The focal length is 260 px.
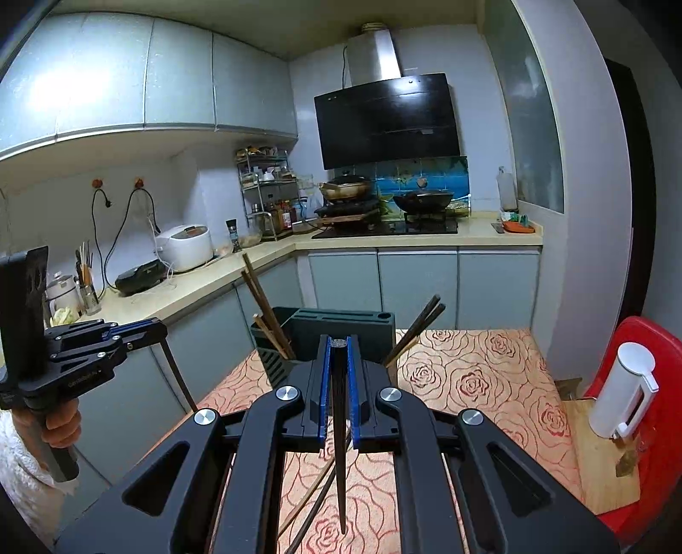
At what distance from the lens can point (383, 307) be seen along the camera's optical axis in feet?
4.18

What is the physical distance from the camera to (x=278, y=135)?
58.85 inches

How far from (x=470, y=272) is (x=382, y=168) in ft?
2.97

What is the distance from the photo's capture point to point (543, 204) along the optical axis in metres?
0.82

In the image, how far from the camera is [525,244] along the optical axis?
88.2 centimetres

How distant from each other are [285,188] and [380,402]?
1.79 m

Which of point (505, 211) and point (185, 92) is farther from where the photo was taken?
point (505, 211)

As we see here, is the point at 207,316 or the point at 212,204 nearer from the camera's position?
the point at 207,316

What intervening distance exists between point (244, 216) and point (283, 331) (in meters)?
1.33

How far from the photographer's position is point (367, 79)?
4.196ft

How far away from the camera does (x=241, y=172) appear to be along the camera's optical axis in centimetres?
144.9

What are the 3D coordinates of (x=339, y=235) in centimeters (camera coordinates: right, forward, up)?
(0.2, 133.8, 22.9)

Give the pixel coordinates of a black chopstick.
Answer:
(340,435)

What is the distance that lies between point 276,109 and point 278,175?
0.47m

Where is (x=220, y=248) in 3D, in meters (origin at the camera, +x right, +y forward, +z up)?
(-0.634, 1.305, 0.169)

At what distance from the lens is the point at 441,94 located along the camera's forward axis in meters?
1.13

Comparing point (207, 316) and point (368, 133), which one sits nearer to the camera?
point (207, 316)

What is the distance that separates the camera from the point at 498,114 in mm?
1121
